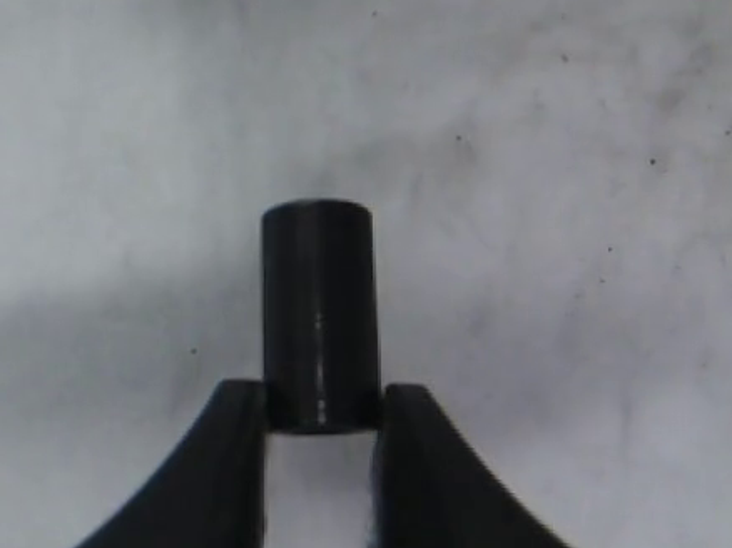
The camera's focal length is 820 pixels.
Comparing the spot at pixel <25, 49> and the spot at pixel <592, 406>, the more distant object is the spot at pixel <592, 406>.
Looking through the camera, the black sleeve located at <321, 308> is about 0.116 meters away.
The picture puts the spot at pixel <191, 214> at a depth of 0.153 meters.
The camera sees the spot at pixel <301, 522> at a depth of 0.170 meters.
